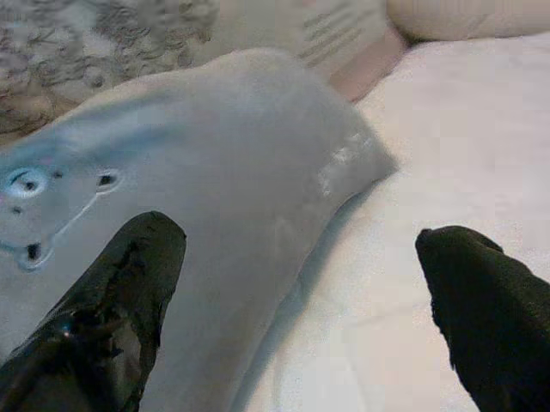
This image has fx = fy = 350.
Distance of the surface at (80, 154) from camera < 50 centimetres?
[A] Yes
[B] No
A
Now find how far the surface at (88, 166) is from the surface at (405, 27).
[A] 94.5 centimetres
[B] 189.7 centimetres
A
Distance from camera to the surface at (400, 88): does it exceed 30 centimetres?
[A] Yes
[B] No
A
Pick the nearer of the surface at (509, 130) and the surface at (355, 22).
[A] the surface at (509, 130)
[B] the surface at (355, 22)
A
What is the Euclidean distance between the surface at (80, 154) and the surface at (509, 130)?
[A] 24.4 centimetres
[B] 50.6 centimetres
B
